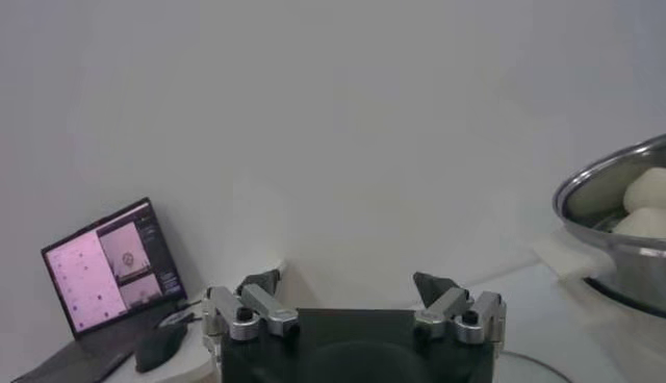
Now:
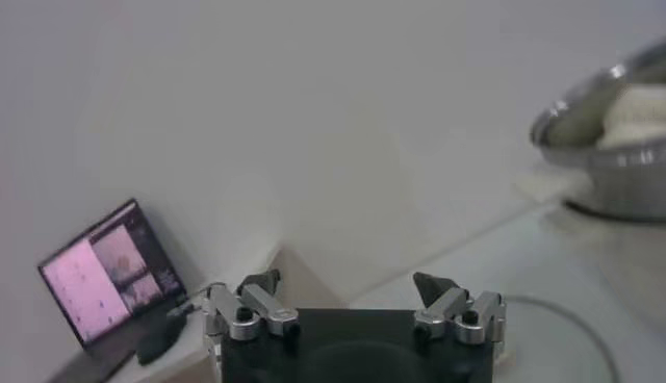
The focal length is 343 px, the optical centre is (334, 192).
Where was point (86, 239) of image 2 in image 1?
[95, 231]
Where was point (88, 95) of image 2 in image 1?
[118, 92]
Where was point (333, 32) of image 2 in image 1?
[366, 65]
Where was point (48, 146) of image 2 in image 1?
[71, 135]
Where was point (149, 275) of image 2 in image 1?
[151, 275]
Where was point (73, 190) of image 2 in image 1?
[88, 181]
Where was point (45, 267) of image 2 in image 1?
[49, 253]
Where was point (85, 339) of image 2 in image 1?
[78, 329]
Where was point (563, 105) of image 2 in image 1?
[586, 175]
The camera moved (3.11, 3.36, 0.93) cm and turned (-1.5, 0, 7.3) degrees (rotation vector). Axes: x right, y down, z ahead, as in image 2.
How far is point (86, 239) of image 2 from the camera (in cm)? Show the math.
Same point in image 1: (95, 231)
Lens distortion: small
With the camera's turn undone = (95, 231) rotated by (1.5, 0, -7.3) degrees = (102, 252)
Shift in x = 102 - 86 = 16 px
Pixels from centre = 102 - 334 = -232 px
Depth = (focal length * move right - pixels from centre * move ahead) / shift = (343 * 3.11 - (-232) * 0.93) / 16 = (1066.73 - (-215.76)) / 16 = 1282.49 / 16 = 80.2 cm
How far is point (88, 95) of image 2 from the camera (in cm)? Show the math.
Same point in image 1: (118, 92)
Lens distortion: small
With the camera's turn undone = (118, 92) rotated by (1.5, 0, -7.3) degrees = (105, 111)
Shift in x = 105 - 88 = 17 px
Pixels from centre = 105 - 334 = -229 px
Depth = (focal length * move right - pixels from centre * move ahead) / shift = (343 * 3.11 - (-229) * 0.93) / 17 = (1066.73 - (-212.97)) / 17 = 1279.7 / 17 = 75.3 cm
